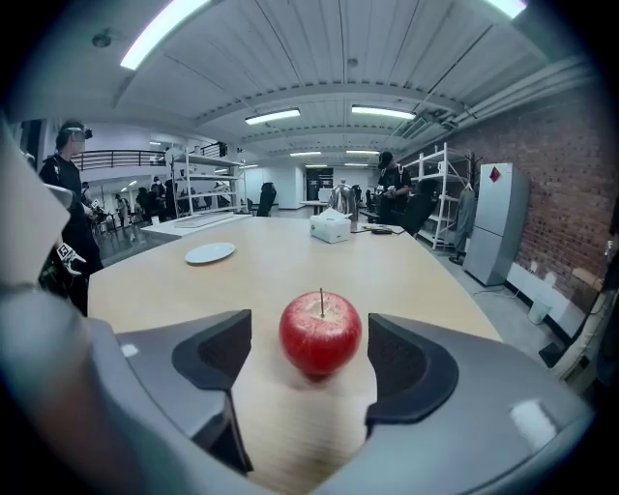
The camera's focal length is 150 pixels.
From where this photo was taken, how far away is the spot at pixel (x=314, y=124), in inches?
Maybe 131.0 in.
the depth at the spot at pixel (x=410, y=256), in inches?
I'd estimate 15.3 in.
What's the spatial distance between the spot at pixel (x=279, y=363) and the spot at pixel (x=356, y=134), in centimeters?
roughly 505.7 cm
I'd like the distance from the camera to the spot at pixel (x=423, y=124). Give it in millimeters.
Its depth is about 2157 mm.
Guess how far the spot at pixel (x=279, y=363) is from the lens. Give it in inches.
Its depth is about 5.1 in.
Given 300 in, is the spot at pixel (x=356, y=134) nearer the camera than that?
yes
